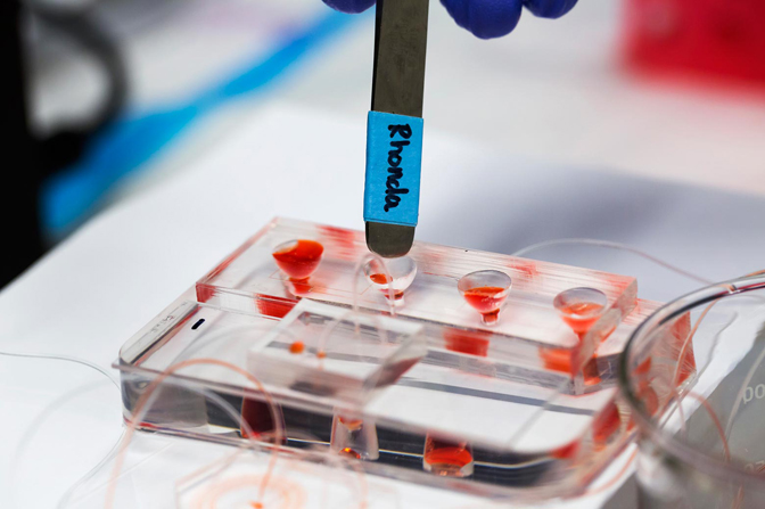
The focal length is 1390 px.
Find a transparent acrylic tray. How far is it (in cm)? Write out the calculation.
Pixel: (393, 366)
Edges: (129, 343), (684, 338)
Size in the image = sqrt((684 - 129)^2 + (343 - 338)^2) = 555 px
True size: about 11.0 cm
Distance from the camera = focal length * true size / size in the image = 1390 * 11.0 / 555 = 27.5 cm
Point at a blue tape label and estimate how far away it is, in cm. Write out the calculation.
Pixel: (393, 169)
Edges: (392, 223), (394, 114)
Size in the image = sqrt((394 - 392)^2 + (223 - 114)^2) = 109 px
True size: about 2.3 cm
Distance from the camera = focal length * true size / size in the image = 1390 * 2.3 / 109 = 29.3 cm
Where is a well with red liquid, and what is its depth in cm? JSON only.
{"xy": [582, 315], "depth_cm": 27.8}
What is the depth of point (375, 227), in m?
0.297
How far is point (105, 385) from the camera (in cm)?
30.0
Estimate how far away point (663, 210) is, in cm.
37.3
